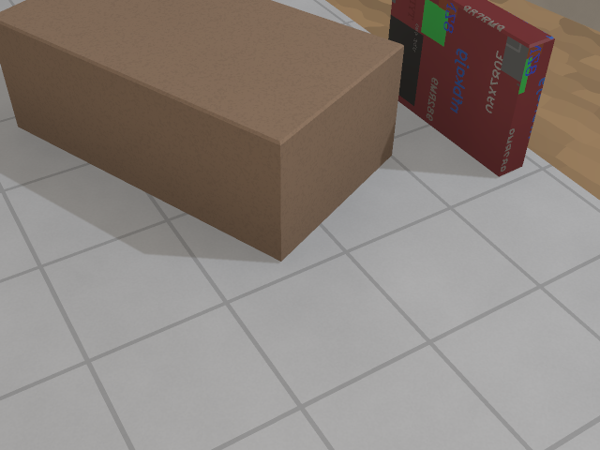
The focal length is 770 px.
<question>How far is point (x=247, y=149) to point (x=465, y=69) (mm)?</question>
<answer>99mm</answer>
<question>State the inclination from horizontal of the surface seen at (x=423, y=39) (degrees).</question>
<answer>90 degrees</answer>
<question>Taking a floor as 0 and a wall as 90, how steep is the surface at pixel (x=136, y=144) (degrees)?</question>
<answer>90 degrees</answer>
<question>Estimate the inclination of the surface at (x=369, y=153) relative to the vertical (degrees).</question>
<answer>0 degrees</answer>
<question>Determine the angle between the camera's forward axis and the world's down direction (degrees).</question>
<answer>48 degrees</answer>
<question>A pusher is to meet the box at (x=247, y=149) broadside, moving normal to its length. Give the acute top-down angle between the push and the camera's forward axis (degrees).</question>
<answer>35 degrees</answer>
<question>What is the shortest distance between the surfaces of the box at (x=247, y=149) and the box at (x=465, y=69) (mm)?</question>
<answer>26mm</answer>
